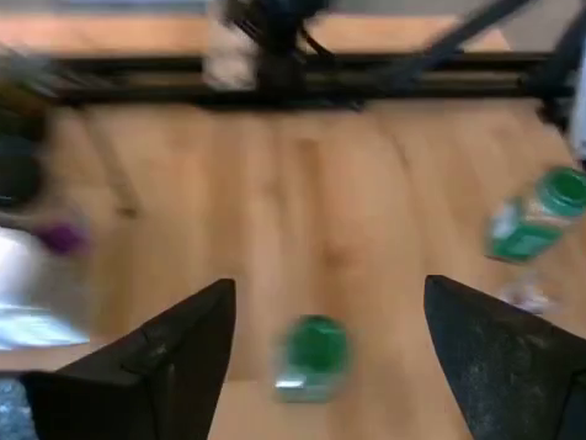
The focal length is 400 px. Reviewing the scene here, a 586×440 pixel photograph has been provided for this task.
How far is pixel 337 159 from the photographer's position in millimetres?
460

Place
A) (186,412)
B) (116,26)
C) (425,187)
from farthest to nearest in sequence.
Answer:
(116,26) → (425,187) → (186,412)

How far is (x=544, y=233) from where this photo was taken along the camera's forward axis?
35.6cm

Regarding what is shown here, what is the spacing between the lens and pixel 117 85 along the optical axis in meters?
0.470

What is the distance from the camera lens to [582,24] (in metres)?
0.463

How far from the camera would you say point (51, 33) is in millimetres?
518

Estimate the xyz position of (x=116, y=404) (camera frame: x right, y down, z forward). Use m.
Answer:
(-0.022, 0.023, 0.049)

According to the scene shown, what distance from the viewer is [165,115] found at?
473 millimetres

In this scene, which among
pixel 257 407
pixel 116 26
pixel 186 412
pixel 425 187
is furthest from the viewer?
pixel 116 26

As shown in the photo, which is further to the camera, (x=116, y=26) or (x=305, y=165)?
(x=116, y=26)

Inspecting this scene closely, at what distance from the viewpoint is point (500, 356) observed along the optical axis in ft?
0.239

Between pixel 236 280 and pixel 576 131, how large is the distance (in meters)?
0.458

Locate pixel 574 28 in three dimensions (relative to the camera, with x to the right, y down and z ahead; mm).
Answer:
(333, -226, 473)

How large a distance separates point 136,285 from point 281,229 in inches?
5.81

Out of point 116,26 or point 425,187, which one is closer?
point 425,187

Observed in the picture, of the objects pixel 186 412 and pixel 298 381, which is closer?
pixel 186 412

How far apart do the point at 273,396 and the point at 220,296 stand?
0.876 feet

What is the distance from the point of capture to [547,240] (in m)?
0.364

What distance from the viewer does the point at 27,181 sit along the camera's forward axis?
0.236m

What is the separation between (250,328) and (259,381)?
4.5cm

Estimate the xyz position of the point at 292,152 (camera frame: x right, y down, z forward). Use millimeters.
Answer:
(-1, -78, 460)

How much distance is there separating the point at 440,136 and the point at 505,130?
9.2cm

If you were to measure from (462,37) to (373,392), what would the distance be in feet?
1.307
